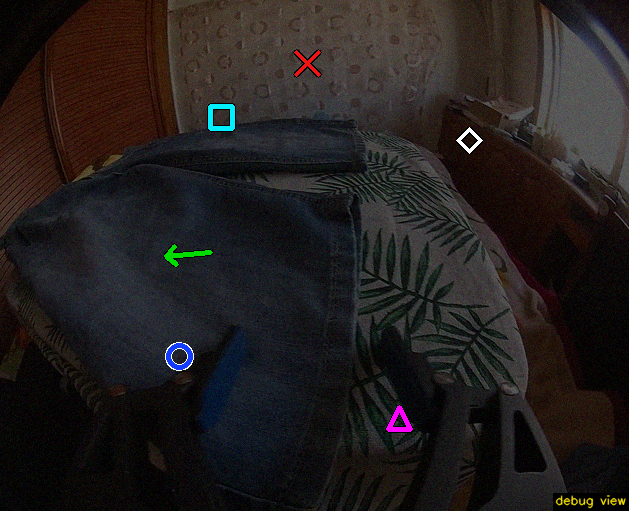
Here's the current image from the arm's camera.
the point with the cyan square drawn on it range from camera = 1807 millimetres
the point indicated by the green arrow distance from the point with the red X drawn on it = 2110 millimetres
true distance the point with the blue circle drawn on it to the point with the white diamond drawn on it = 1919 millimetres
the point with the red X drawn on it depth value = 1456 millimetres
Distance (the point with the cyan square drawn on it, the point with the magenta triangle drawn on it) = 2402 millimetres
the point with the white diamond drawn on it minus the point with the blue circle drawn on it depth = 1179 millimetres
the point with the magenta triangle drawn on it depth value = 93 millimetres
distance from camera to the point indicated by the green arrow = 145 millimetres
